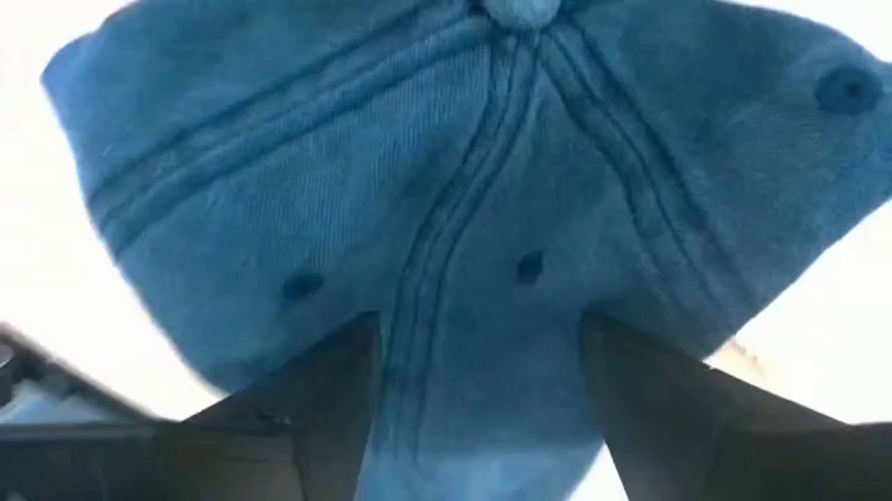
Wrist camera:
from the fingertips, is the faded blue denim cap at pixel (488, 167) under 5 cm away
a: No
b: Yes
b

